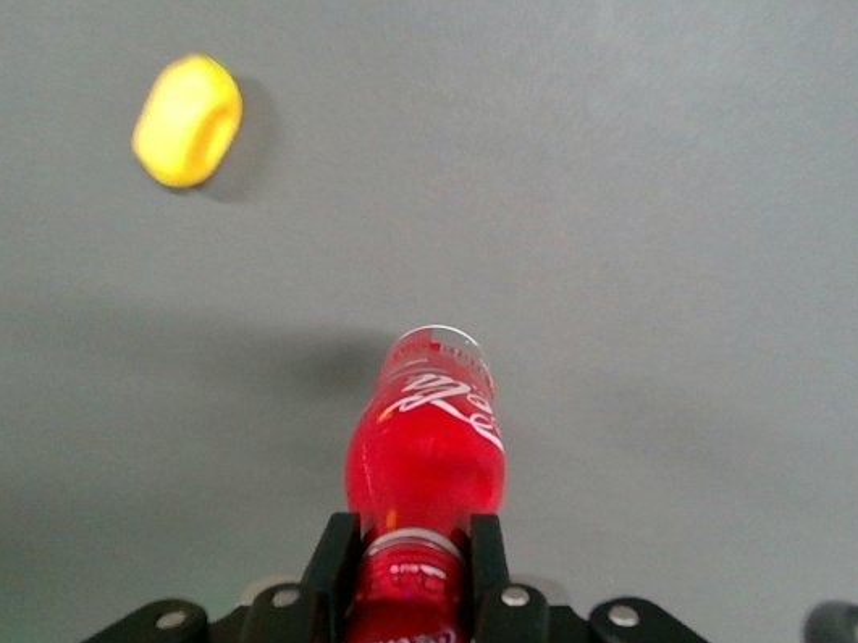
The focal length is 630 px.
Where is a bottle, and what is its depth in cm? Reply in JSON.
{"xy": [425, 470], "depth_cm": 15.1}
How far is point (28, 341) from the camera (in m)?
0.453
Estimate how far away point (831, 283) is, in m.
0.448
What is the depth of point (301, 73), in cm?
40.9
